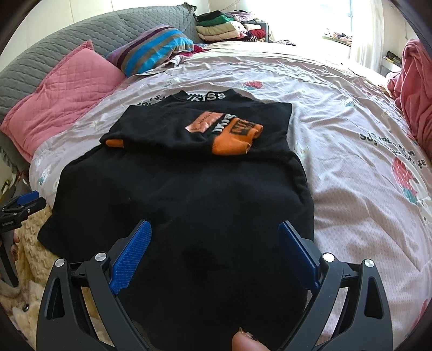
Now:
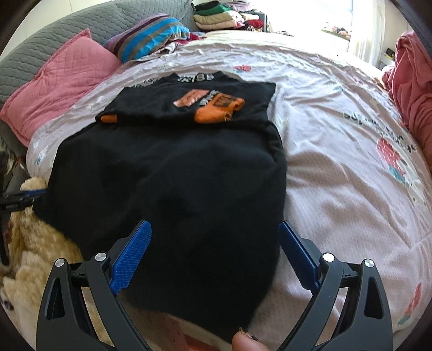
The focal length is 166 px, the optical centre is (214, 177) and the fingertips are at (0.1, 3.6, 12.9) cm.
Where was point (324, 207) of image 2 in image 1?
[348, 248]
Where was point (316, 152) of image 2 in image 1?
[340, 188]
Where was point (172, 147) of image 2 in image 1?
[189, 185]
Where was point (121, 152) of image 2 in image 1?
[130, 188]
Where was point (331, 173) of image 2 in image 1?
[354, 209]
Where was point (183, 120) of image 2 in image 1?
[199, 150]
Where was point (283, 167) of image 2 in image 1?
[311, 209]
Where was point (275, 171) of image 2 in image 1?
[303, 214]
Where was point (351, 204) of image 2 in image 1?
[371, 240]
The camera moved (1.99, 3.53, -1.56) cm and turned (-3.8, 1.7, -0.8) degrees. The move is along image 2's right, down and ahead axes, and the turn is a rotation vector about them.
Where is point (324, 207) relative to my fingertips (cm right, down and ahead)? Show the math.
Match in image 1: (348, 248)
Lens distortion: too large to triangulate
Estimated depth ≈ 14.5 cm
Right of the camera ≈ 11.6 cm
Down from the camera ≈ 3.2 cm
Offset = (right, down, depth) − fingertips = (11.6, 3.2, 14.5) − (0.1, 3.6, 12.9) = (11.5, -0.4, 1.6) cm
Is that point where the fingertips would close? no
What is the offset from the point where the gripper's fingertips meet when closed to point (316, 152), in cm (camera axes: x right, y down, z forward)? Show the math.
Match in image 1: (340, 188)
Lens distortion: too large to triangulate
Estimated depth ≈ 17.3 cm
Right of the camera ≈ 12.3 cm
Down from the camera ≈ -3.0 cm
Offset = (right, down, depth) − fingertips = (12.3, -3.0, 17.3) − (0.1, 3.6, 12.9) = (12.2, -6.6, 4.4) cm
Is that point where the fingertips would close? no
